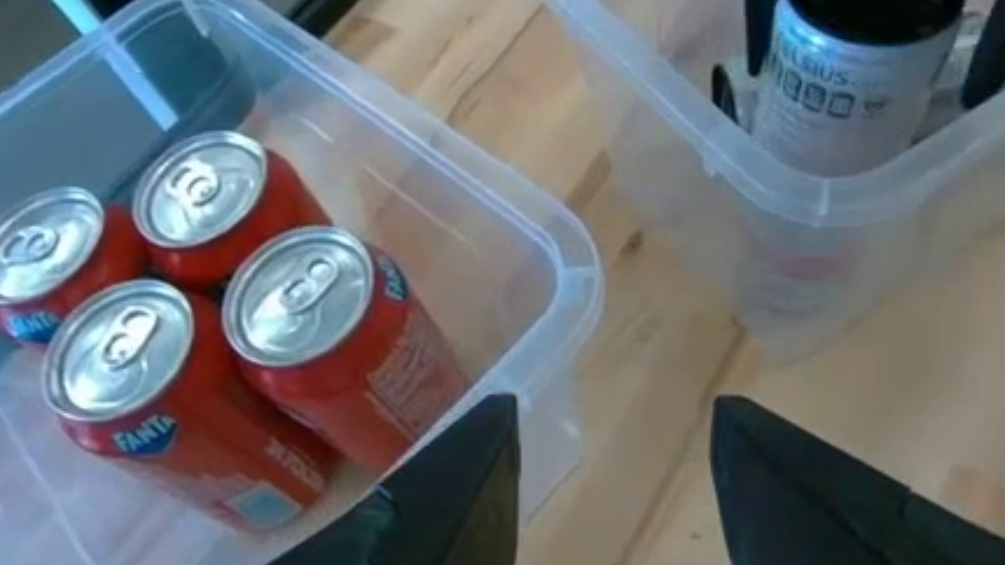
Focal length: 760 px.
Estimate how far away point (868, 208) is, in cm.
22.5
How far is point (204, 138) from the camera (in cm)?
30.2
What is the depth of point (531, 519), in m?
0.330
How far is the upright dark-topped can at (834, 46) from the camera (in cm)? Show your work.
True span ~ 5.5 cm
Endpoints: (775, 26), (935, 82)
Apparent span = sqrt((935 - 775)**2 + (82 - 26)**2) = 170 px
Depth = focal length * true span / apparent span = 760 * 5.5 / 170 = 24.6 cm
